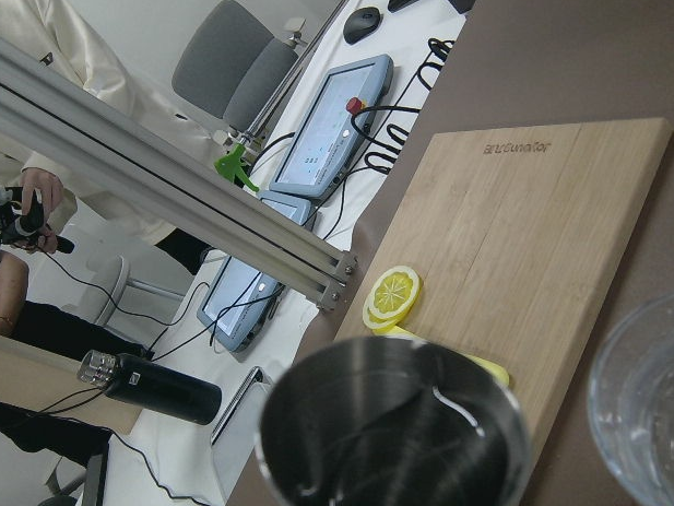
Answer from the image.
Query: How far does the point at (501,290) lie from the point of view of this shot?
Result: 0.400 metres.
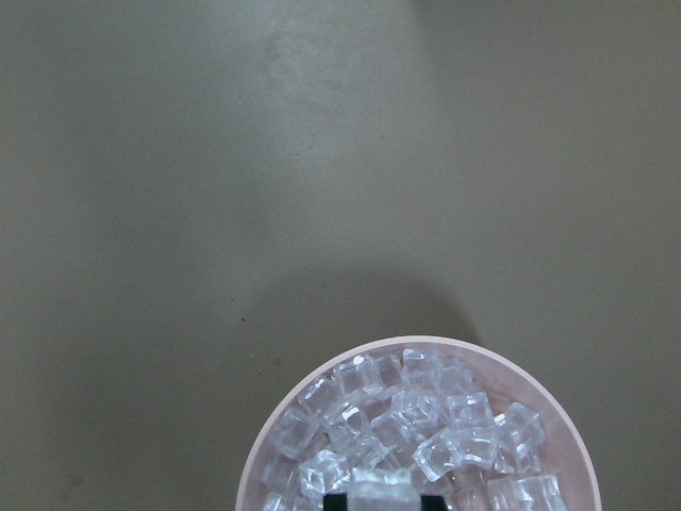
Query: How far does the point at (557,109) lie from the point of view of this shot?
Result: 0.387 metres.
